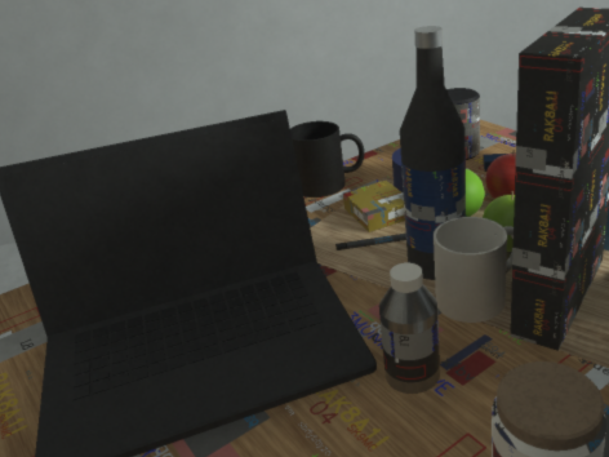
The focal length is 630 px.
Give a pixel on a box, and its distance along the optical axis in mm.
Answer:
[376,205], 897 mm

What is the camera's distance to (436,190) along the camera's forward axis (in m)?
0.706

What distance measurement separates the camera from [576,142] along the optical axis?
1.701 feet

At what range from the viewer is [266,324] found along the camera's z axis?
0.725 m

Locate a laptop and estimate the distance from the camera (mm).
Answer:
(173, 289), 790 mm

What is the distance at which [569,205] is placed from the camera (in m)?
0.546

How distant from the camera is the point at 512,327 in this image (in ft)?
2.143

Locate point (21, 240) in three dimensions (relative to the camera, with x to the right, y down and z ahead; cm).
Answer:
(-31.0, 1.2, 73.8)

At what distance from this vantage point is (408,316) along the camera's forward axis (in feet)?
1.881

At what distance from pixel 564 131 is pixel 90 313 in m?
0.566

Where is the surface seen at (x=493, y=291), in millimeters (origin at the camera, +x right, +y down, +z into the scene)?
(208, 69, 674)

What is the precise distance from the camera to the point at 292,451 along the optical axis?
0.582m

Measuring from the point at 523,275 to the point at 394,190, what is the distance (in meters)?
0.345

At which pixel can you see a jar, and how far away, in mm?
[547,447], 425 mm

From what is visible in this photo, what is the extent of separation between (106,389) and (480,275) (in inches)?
15.87

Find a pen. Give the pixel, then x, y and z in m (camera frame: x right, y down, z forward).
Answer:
[370,242], at (0.091, 0.018, 0.854)

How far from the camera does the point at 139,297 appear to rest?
0.783m
